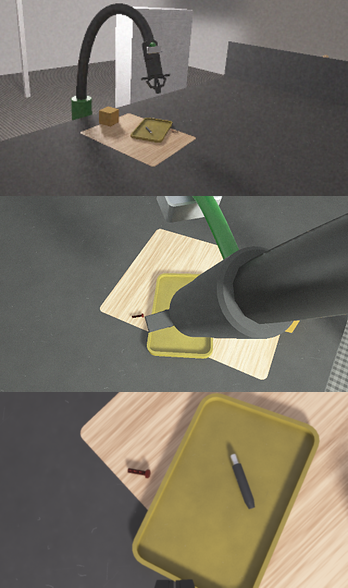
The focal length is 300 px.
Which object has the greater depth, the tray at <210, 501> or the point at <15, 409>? The point at <15, 409>
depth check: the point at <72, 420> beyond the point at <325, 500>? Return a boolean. True
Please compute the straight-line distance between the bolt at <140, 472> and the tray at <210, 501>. 74 mm
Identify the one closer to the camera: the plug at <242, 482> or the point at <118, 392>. The plug at <242, 482>
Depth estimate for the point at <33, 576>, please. 294 mm
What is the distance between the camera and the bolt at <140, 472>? 291 mm
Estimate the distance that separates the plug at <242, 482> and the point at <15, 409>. 264 mm
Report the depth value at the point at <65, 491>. 306 mm
